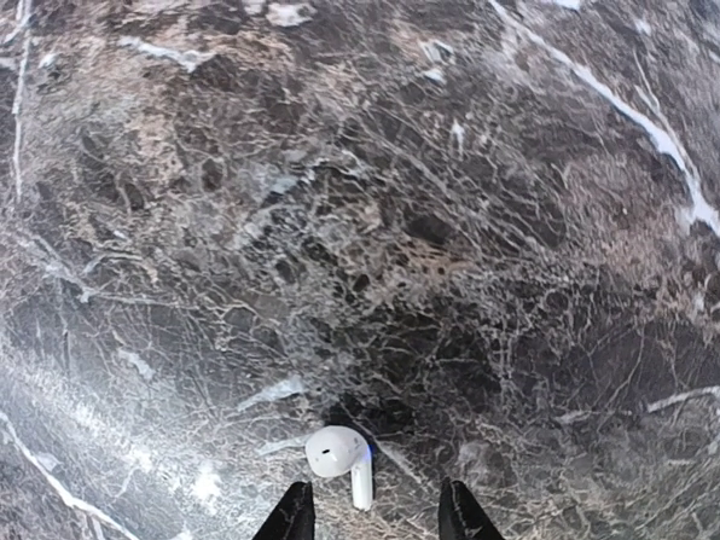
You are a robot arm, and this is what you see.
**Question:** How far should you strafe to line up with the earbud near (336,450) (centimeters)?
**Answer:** 1.1 centimeters left

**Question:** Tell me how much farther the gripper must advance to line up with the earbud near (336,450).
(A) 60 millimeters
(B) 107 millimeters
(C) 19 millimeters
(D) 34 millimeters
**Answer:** (C)

